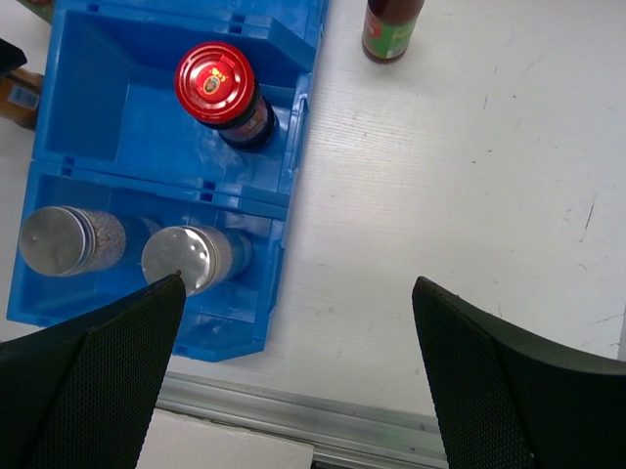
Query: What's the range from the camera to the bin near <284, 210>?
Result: 39.1 cm.
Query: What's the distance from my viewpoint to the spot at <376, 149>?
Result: 44.4 cm.
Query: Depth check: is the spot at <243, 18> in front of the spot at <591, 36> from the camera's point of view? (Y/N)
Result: Y.
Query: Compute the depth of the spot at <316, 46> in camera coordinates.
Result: 39.2 cm.
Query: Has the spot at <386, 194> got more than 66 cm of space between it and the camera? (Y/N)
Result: N.
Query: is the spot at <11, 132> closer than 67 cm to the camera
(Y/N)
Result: Y.
